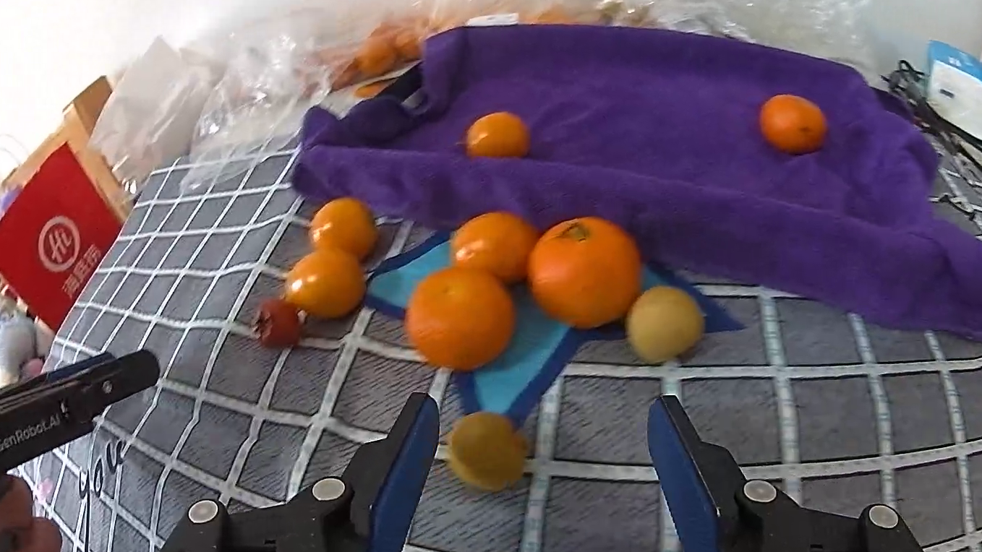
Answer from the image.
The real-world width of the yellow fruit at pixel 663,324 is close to 1.1 inches.
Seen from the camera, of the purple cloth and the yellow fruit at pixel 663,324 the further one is the purple cloth.
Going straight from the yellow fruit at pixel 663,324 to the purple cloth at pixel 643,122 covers 6.3 inches.
